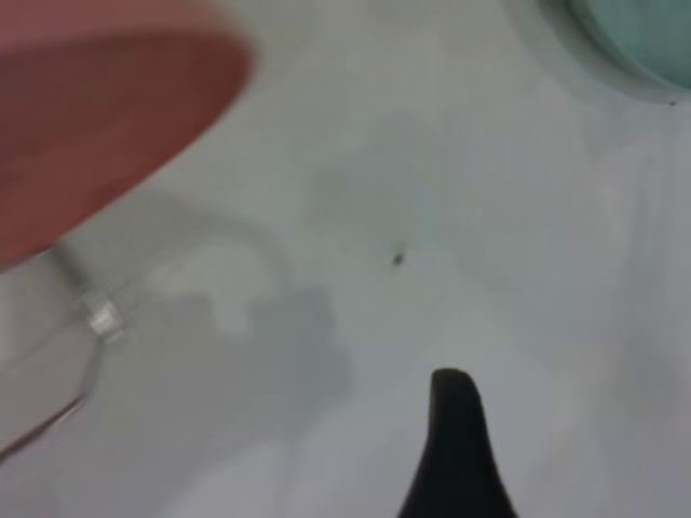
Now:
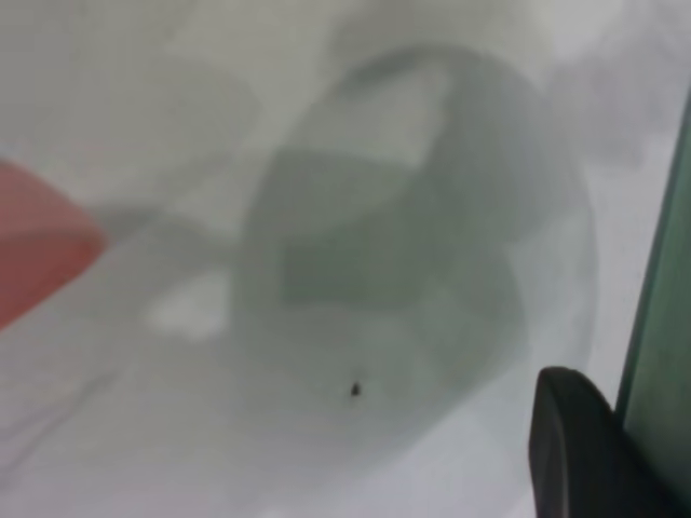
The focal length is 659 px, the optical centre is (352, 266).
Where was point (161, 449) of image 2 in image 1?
[241, 306]
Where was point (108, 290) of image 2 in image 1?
[193, 178]
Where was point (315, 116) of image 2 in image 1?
[353, 27]
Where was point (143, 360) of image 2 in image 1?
[223, 235]
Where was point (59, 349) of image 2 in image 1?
[159, 224]
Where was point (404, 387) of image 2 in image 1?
[435, 262]
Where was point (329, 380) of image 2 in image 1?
[373, 254]
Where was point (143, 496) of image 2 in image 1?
[230, 342]
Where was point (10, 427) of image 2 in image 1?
[126, 285]
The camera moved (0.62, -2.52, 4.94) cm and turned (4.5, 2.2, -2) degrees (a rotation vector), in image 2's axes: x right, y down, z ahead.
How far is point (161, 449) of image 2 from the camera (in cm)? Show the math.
Match in image 1: (241, 306)
Lens distortion: small
Corrected for the turn = (241, 306) rotated by (-4.5, -2.2, 2) degrees = (212, 354)
Parallax in y = 354 − 449 = -95 px
Pixels from centre = 354 − 266 = 88 px
Depth = (focal length × move down − pixels from centre × move ahead) / parallax = (659 × (-2.52) − 88 × 4.94) / (-95) = (-1660.68 − 434.72) / (-95) = -2095.4 / (-95) = 22.1 cm
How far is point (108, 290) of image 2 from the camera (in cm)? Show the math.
Match in image 1: (193, 178)
Lens distortion: small
Corrected for the turn = (193, 178) rotated by (-4.5, -2.2, 2) degrees = (170, 224)
Parallax in y = 224 − 290 = -66 px
Pixels from centre = 224 − 266 = -42 px
Depth = (focal length × move down − pixels from centre × move ahead) / parallax = (659 × (-2.52) − (-42) × 4.94) / (-66) = (-1660.68 − (-207.48)) / (-66) = -1453.2 / (-66) = 22.0 cm
